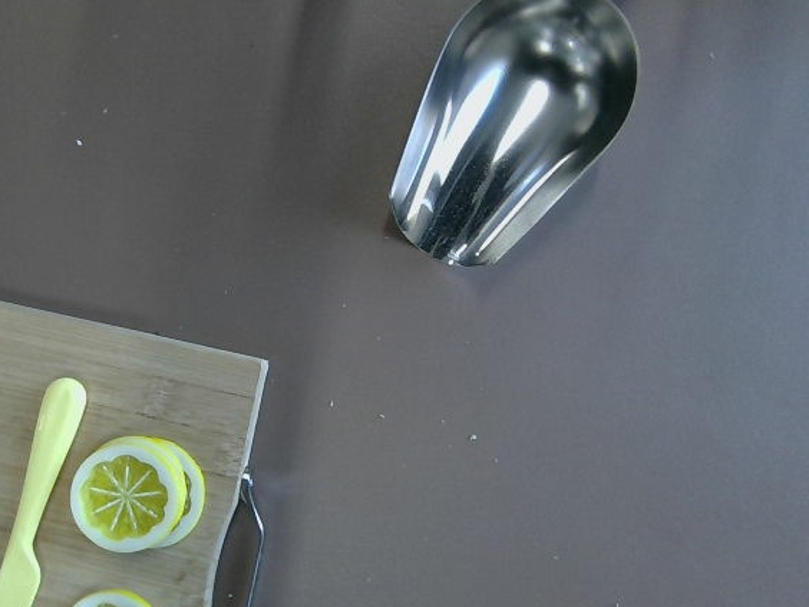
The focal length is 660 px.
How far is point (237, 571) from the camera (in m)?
0.374
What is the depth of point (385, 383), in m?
0.372
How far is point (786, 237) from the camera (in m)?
0.362
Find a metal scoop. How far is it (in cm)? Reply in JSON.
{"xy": [532, 82], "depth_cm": 34.5}
